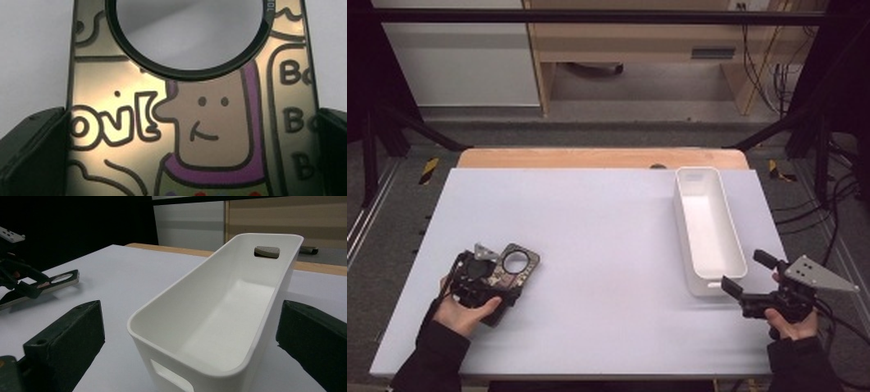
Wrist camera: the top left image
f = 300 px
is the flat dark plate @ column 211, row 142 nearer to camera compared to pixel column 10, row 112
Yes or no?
Yes
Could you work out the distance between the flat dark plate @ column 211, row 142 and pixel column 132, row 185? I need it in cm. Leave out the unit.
2.4
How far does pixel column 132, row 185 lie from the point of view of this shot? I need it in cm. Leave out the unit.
8.0
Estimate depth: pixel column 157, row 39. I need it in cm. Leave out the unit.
13.9
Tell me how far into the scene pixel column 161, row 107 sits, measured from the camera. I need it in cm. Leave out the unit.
8.6
